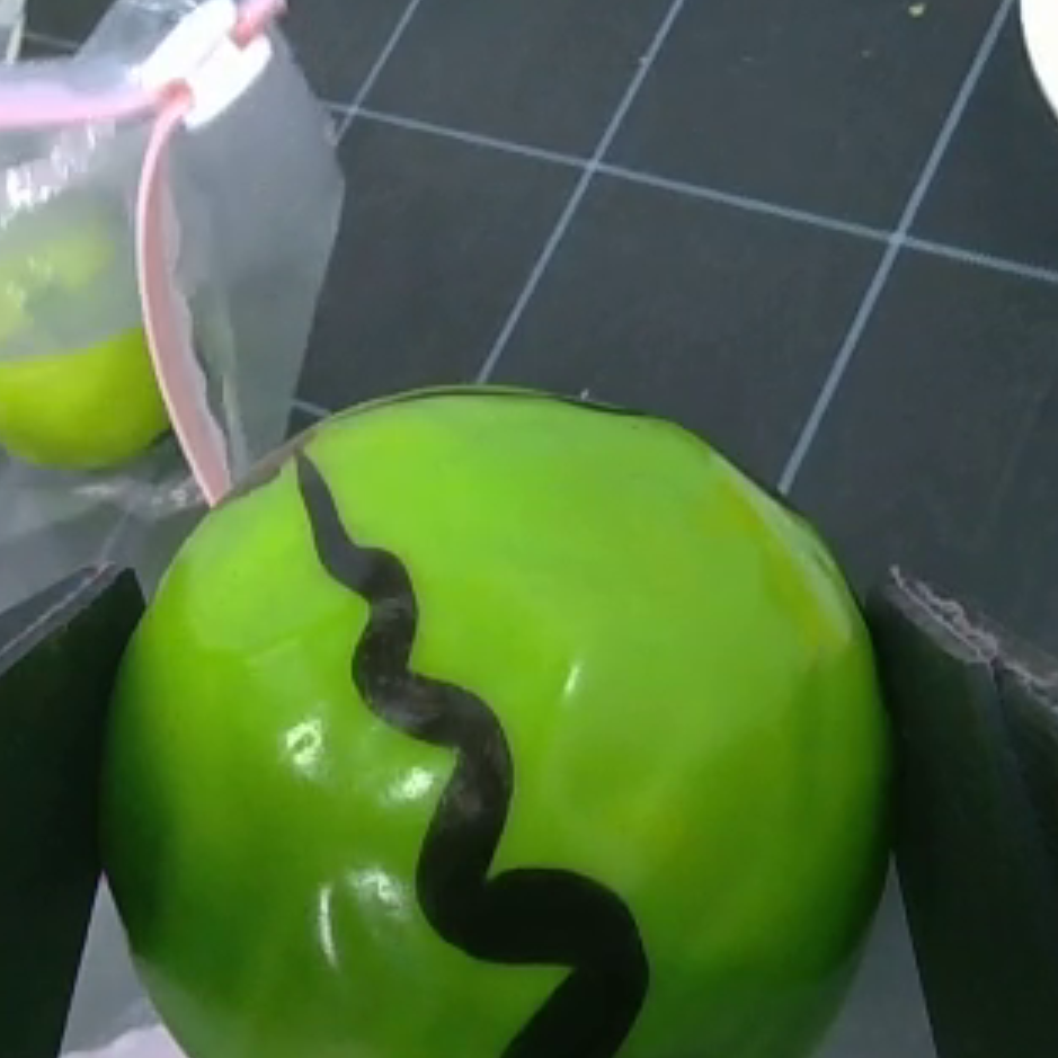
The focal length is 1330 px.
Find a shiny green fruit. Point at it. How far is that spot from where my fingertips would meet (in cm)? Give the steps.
Where the fingertips would meet: at (500, 614), depth: about 14.9 cm
Shiny green fruit: at (495, 809), depth: about 10.2 cm
Forward = object depth - fingertip depth = 10.2 - 14.9 = -4.7 cm
Right of the fingertips: about 0.0 cm
Down from the fingertips: about 0.9 cm
Straight-line distance = sqrt(forward^2 + right^2 + down^2) = sqrt((-4.7)^2 + 0.0^2 + 0.9^2) = 4.8 cm
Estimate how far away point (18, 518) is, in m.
0.449
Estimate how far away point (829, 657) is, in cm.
11.9
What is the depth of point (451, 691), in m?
0.105
